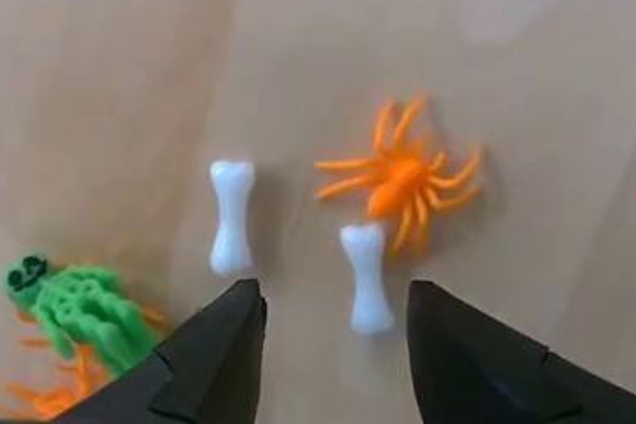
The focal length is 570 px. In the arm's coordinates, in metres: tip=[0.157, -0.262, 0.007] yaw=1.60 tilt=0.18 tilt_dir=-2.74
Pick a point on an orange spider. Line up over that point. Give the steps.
Orange spider: pixel (403, 178)
Where the gripper would land: (340, 284)
Offset right in the image ≈ 0.013 m
Offset up in the image ≈ 0.024 m
Image right, in the arm's axes = (cos(yaw), sin(yaw)) = (cos(1.60), sin(1.60)) = (-0.029, 1.000)
Image up, in the arm's axes = (-sin(yaw), cos(yaw)) = (-1.000, -0.029)
Move = offset right × image right + offset up × image up = 0.013 × (-0.029, 1.000) + 0.024 × (-1.000, -0.029) = (-0.024, 0.012) m
Goal = tip + move = (0.157, -0.262) + (-0.024, 0.012) = (0.133, -0.250) m
Distance to move = √((-0.024)² + 0.012²) = 0.027 m
Lined up before the move (within 0.02 m)? 0.027 ≥ 0.02, so no
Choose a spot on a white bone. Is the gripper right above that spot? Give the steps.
White bone: pixel (234, 173)
Where the gripper would land: (340, 284)
Offset right in the image ≈ -0.023 m
Offset up in the image ≈ 0.025 m
Image right, in the arm's axes = (cos(yaw), sin(yaw)) = (cos(1.60), sin(1.60)) = (-0.029, 1.000)
Image up, in the arm's axes = (-sin(yaw), cos(yaw)) = (-1.000, -0.029)
Move = offset right × image right + offset up × image up = -0.023 × (-0.029, 1.000) + 0.025 × (-1.000, -0.029) = (-0.024, -0.024) m
Goal = tip + move = (0.157, -0.262) + (-0.024, -0.024) = (0.133, -0.286) m
Distance to move = √((-0.024)² + (-0.024)²) = 0.034 m
Lined up (within 0.02 m)? 0.034 ≥ 0.02, so no
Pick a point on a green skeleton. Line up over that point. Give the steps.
Green skeleton: pixel (82, 313)
Where the gripper would land: (340, 284)
Offset right in the image ≈ -0.054 m
Offset up in the image ≈ -0.003 m
Image right, in the arm's axes = (cos(yaw), sin(yaw)) = (cos(1.60), sin(1.60)) = (-0.029, 1.000)
Image up, in the arm's axes = (-sin(yaw), cos(yaw)) = (-1.000, -0.029)
Move = offset right × image right + offset up × image up = -0.054 × (-0.029, 1.000) + (-0.003) × (-1.000, -0.029) = (0.005, -0.054) m
Goal = tip + move = (0.157, -0.262) + (0.005, -0.054) = (0.162, -0.316) m
Distance to move = √(0.005² + (-0.054)²) = 0.054 m
Lined up before the move (within 0.02 m)? 0.054 ≥ 0.02, so no
